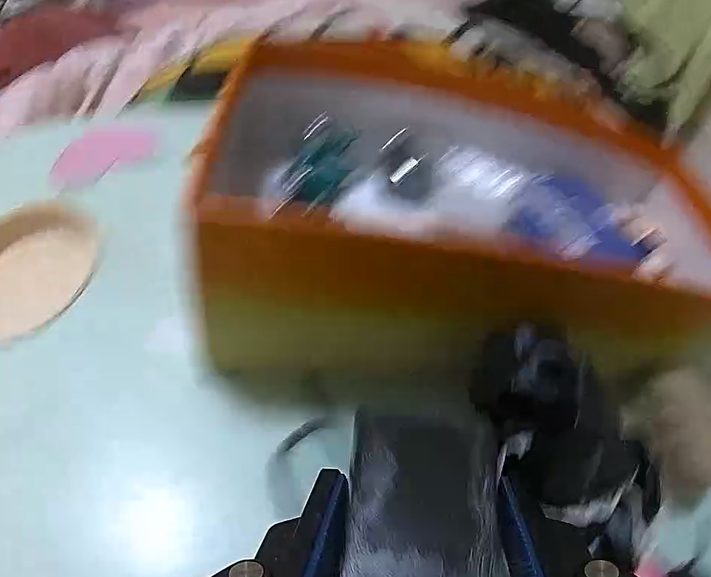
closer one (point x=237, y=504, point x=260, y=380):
point x=237, y=504
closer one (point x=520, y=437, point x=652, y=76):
point x=520, y=437
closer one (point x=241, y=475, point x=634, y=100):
point x=241, y=475
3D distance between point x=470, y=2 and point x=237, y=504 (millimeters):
1439
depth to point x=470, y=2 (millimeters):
1180
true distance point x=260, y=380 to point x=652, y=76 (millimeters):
1313
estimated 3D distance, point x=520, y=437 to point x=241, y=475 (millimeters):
95
